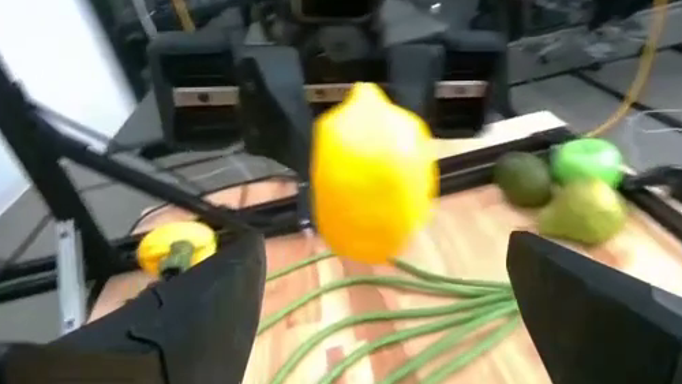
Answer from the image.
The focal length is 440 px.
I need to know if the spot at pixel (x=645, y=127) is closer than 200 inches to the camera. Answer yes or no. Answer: yes
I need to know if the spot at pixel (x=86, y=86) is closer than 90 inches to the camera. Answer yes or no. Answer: no
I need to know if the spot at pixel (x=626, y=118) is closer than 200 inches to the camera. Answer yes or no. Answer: yes
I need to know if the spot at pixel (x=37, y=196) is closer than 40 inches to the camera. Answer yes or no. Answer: yes
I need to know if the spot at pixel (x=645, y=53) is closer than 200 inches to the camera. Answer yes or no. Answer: yes
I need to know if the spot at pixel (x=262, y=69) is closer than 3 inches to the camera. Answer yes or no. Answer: no
